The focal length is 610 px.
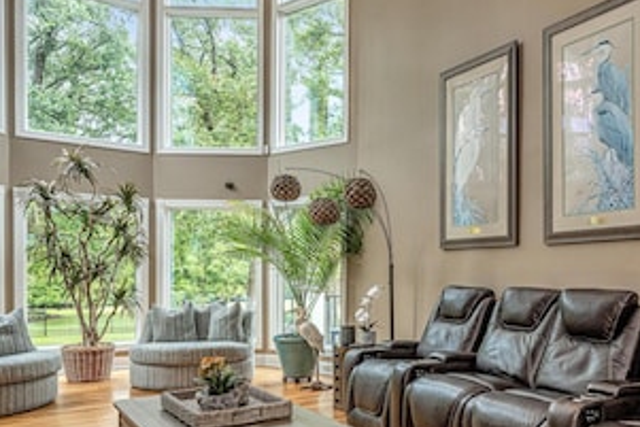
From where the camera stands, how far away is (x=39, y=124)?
25.2ft

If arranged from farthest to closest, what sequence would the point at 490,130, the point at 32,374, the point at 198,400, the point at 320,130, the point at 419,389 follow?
the point at 320,130 > the point at 32,374 > the point at 490,130 > the point at 419,389 > the point at 198,400

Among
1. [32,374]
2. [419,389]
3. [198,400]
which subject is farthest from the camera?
[32,374]

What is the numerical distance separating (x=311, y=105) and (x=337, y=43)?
0.76 meters

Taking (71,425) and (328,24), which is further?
(328,24)

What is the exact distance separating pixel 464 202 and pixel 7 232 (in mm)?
5022

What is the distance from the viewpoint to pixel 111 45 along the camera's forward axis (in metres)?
8.07

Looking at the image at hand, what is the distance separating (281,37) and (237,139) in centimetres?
134

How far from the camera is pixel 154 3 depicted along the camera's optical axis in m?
8.21

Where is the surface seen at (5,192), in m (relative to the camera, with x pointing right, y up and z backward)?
(-3.18, 0.16, -7.39)

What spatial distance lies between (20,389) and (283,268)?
7.75 ft

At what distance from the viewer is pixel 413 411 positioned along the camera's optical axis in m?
3.68

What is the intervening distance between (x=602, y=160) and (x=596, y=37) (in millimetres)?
777

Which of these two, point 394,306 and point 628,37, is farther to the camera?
point 394,306

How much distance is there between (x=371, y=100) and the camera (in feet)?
21.2

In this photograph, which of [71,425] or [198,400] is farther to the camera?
[71,425]

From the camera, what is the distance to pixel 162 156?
26.4 ft

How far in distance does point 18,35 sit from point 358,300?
14.9 feet

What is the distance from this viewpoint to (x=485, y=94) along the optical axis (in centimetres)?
470

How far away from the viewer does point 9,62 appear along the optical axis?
7.51m

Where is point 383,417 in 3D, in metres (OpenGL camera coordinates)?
(0.44, -1.38, -4.03)

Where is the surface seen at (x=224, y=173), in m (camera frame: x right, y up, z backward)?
(-1.07, 0.45, -7.94)

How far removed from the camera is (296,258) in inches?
243
